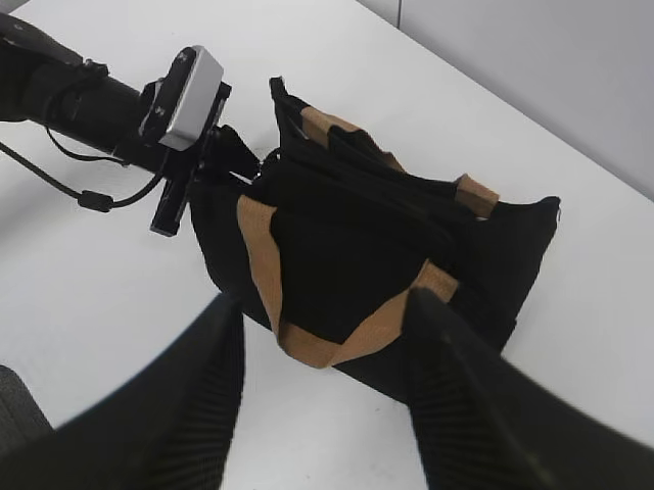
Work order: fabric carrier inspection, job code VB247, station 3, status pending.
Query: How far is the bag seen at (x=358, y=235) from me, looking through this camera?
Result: 32.8cm.
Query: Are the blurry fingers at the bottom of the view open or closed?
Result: They are open.
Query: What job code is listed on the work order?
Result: VB247
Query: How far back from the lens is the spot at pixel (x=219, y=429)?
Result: 9.7cm.
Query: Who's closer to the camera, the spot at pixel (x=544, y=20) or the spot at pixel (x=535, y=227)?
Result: The spot at pixel (x=535, y=227).
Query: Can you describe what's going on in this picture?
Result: A black fabric item with tan trim lies on a plain white surface, seen from above. Two dark, blurry gripper fingers reach in from the bottom, and a black robotic arm with a cable and a gripper comes in from the upper left, right up against the fabric.
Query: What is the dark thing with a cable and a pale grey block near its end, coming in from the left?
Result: It is a robotic arm with a gripper on its end.
